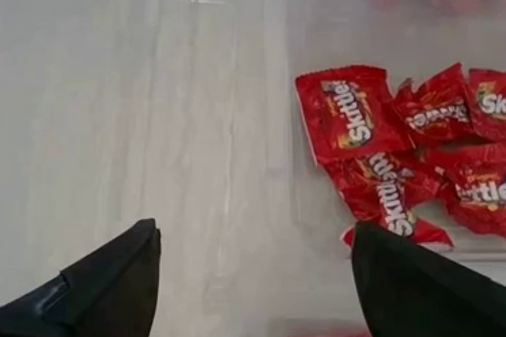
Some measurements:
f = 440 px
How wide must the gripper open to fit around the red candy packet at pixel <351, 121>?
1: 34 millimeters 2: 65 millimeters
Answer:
2
